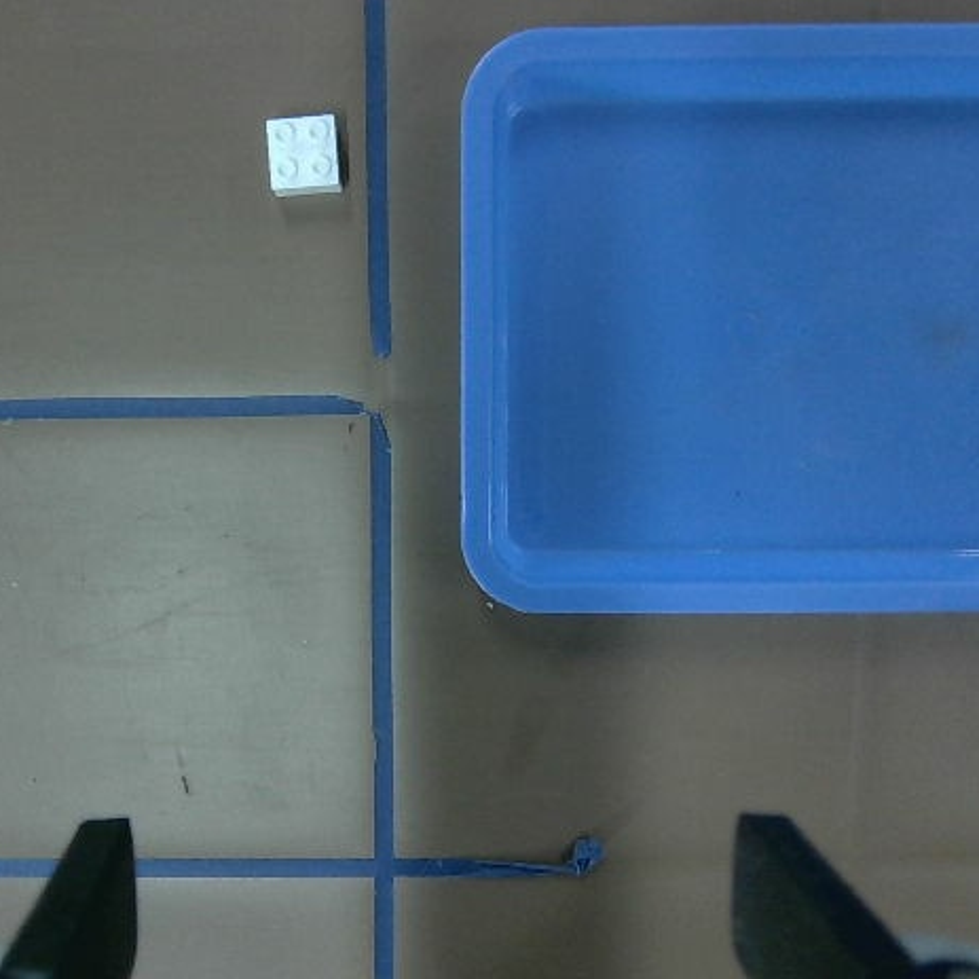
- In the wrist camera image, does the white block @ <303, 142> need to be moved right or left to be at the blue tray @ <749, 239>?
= right
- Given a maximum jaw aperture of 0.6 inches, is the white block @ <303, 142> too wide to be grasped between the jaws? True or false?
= True
